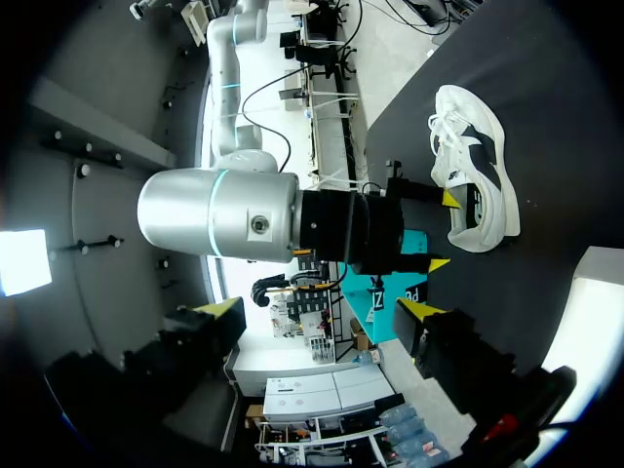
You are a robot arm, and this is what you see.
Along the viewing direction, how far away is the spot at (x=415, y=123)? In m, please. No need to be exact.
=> around 0.4 meters
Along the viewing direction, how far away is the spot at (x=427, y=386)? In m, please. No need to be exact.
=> around 1.4 meters
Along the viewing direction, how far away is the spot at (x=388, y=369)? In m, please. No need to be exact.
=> around 2.4 meters
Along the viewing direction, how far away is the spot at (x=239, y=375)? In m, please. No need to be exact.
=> around 2.8 meters
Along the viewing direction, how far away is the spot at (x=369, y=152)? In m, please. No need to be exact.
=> around 0.8 meters
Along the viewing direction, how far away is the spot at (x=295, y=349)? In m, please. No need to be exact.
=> around 3.4 meters
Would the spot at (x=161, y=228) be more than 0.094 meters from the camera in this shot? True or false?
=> true
